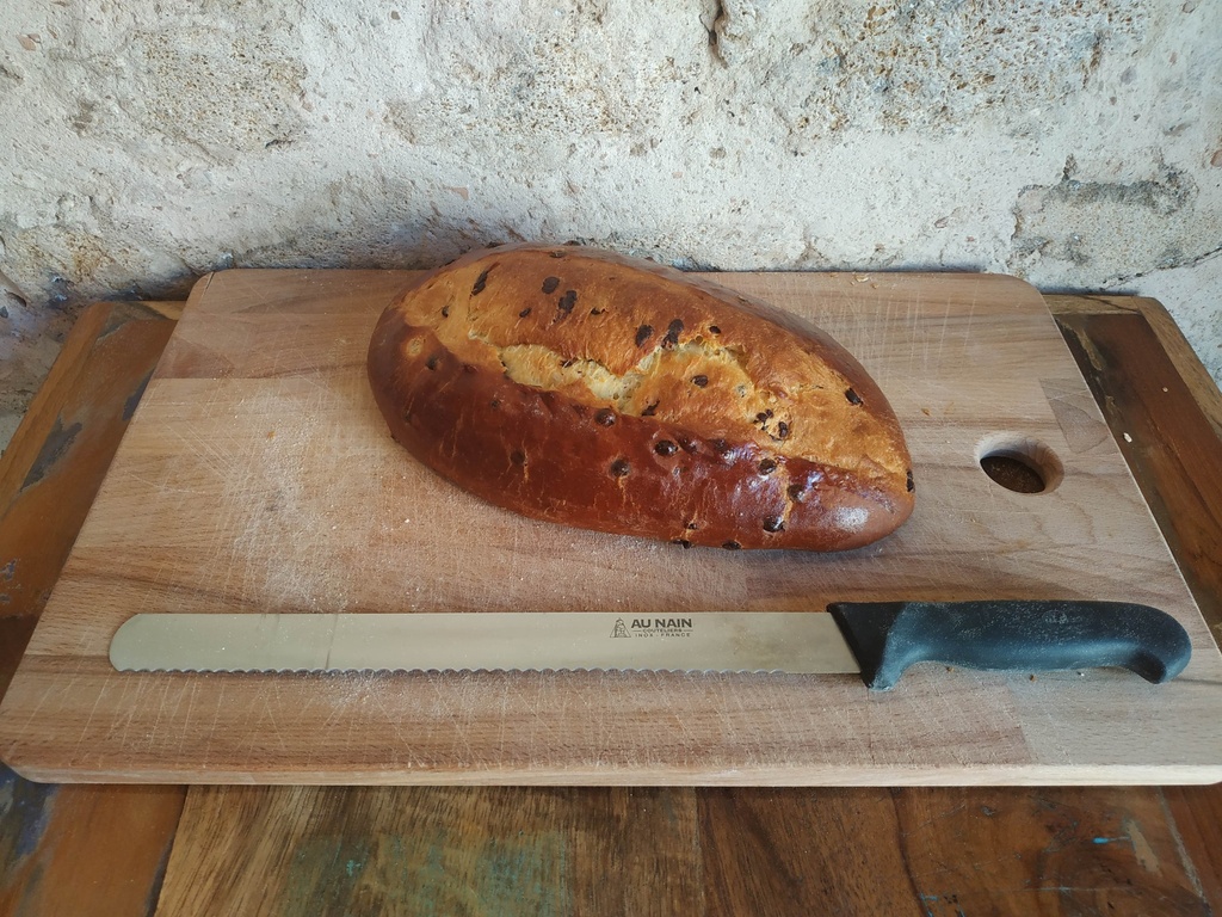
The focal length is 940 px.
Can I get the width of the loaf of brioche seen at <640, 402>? Width-wise, the loaf of brioche seen at <640, 402> comes in at 10.4 centimetres.
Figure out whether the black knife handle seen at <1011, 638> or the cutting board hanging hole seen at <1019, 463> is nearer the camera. From the camera's viewpoint, the closer of the cutting board hanging hole seen at <1019, 463> and the black knife handle seen at <1011, 638> is the black knife handle.
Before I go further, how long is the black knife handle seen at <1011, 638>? End to end, the black knife handle seen at <1011, 638> spans about 12.2 centimetres.
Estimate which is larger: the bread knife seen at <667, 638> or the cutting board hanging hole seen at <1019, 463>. Out of the bread knife seen at <667, 638> and the cutting board hanging hole seen at <1019, 463>, the one that is bigger in person is the bread knife.
